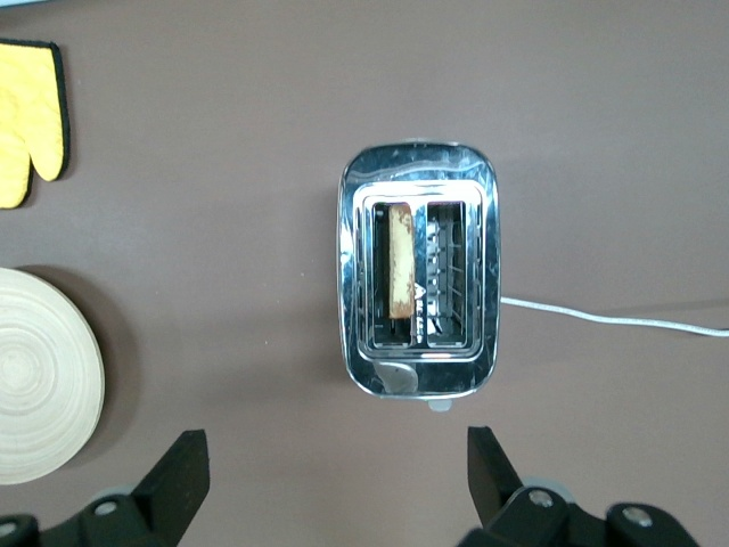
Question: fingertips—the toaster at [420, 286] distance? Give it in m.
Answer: Approx. 0.267 m

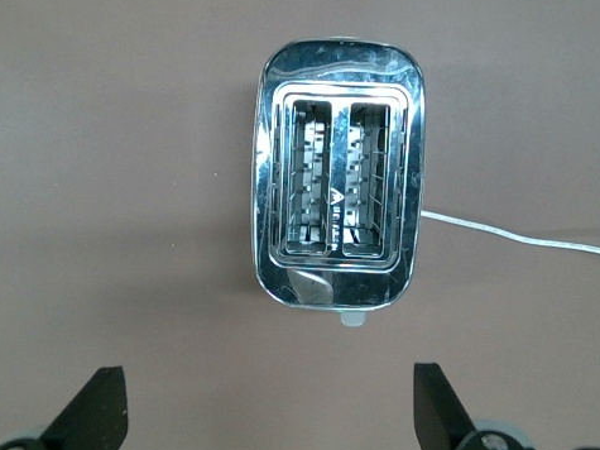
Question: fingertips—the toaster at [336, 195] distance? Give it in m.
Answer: Approx. 0.289 m

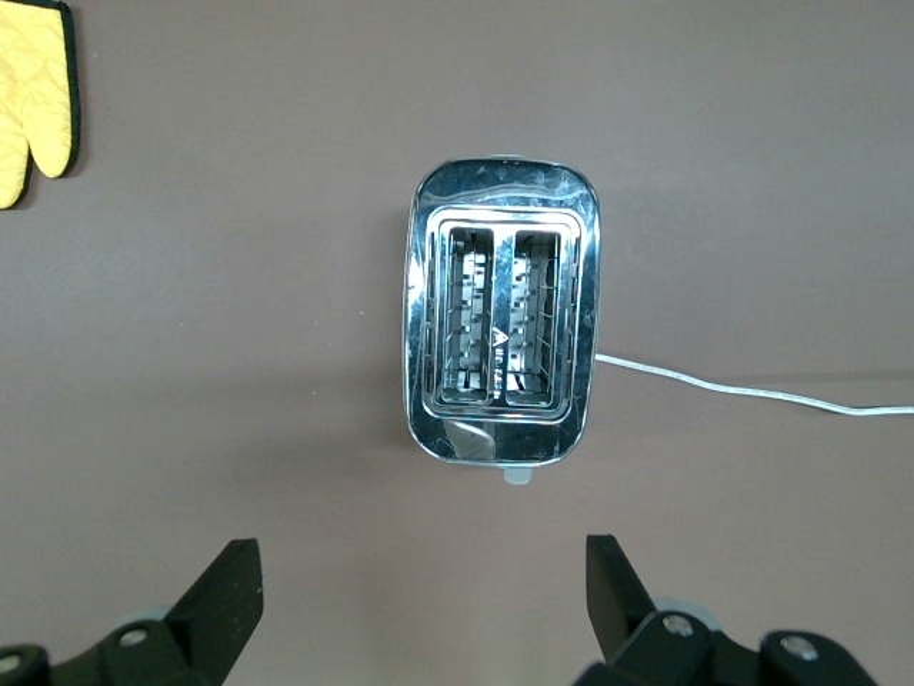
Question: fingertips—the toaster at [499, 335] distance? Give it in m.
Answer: Approx. 0.288 m

